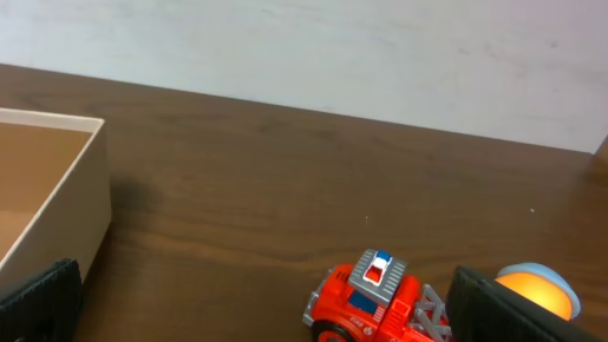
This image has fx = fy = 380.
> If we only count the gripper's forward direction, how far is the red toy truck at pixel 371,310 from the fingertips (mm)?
102 mm.
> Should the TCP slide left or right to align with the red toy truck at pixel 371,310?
Right.
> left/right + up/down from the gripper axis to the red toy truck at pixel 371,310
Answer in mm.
Right 69 mm, down 114 mm.
